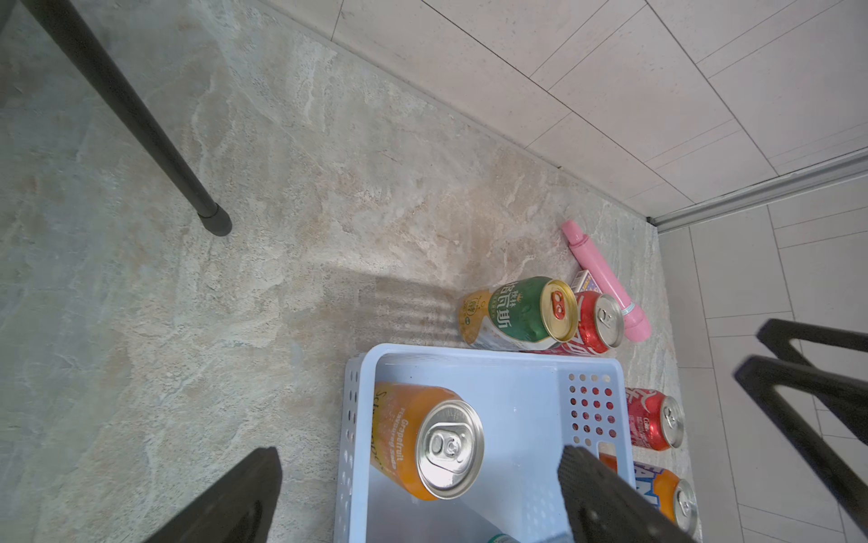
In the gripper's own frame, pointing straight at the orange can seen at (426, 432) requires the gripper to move down.
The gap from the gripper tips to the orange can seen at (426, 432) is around 91 mm.
